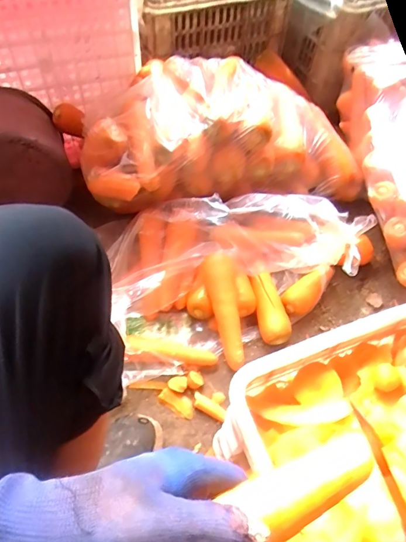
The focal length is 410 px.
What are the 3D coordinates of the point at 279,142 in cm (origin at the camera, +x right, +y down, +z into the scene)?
(13.5, -22.7, 72.3)

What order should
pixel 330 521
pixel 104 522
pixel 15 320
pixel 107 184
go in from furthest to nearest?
pixel 107 184, pixel 330 521, pixel 15 320, pixel 104 522

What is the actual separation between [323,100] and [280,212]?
0.42 m

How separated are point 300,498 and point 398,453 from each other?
193mm

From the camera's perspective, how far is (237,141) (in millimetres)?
686

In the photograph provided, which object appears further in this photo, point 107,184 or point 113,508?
point 107,184

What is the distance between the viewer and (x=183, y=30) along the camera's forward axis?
30.68 inches

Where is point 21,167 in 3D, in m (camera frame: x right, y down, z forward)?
(-0.308, -0.175, 0.694)

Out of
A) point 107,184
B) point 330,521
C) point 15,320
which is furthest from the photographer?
point 107,184

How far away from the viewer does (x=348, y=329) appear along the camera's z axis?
44.5 centimetres

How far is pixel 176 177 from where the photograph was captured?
2.331 ft

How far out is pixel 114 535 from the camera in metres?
0.20

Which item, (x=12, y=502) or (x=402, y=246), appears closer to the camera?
(x=12, y=502)

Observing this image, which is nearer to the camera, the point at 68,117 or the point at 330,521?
the point at 330,521

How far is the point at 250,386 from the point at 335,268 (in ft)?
1.41

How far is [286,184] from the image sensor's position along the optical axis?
0.81 metres

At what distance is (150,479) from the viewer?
23.3 cm

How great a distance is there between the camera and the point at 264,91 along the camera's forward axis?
765 mm

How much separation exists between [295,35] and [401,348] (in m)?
0.74

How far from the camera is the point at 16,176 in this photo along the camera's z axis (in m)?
0.70

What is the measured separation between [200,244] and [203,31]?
42.5 centimetres

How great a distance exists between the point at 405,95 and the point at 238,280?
1.501 feet

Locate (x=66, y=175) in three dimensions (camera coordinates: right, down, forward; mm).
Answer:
(-248, -175, 746)
